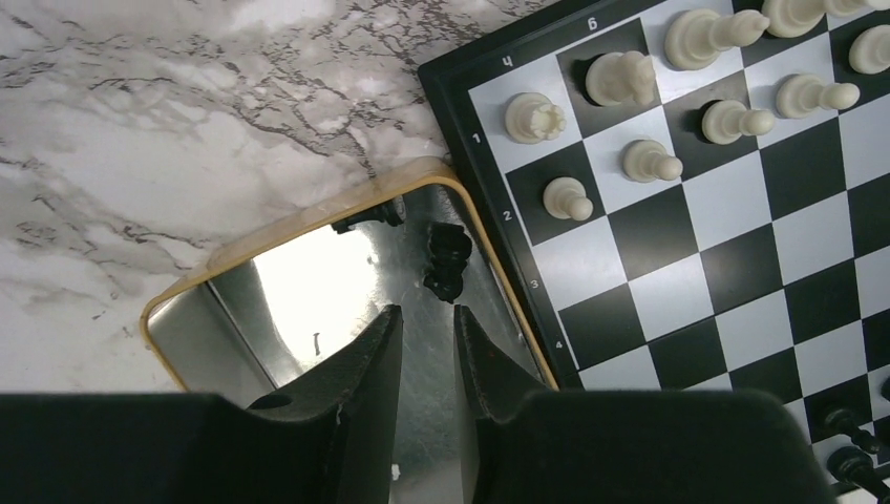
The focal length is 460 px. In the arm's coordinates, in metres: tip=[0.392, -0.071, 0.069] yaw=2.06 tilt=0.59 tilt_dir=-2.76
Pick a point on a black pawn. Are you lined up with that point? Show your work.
Black pawn: at (851, 467)
Where the gripper would land: (422, 270)
Gap right in the picture ≈ 0.212 m
Gap up in the picture ≈ -0.104 m
Picture right, in the arm's axes = (cos(yaw), sin(yaw)) = (cos(2.06), sin(2.06)) = (-0.470, 0.883)
Picture up, in the arm's axes = (-sin(yaw), cos(yaw)) = (-0.883, -0.470)
Move = gap right × picture right + gap up × picture up = 0.212 × (-0.470, 0.883) + (-0.104) × (-0.883, -0.470) = (-0.008, 0.236) m
Goal = tip + move = (0.392, -0.071) + (-0.008, 0.236) = (0.384, 0.165) m
Length of the move = √((-0.008)² + 0.236²) = 0.236 m
Lined up (within 0.02 m)? 0.236 ≥ 0.02, so no
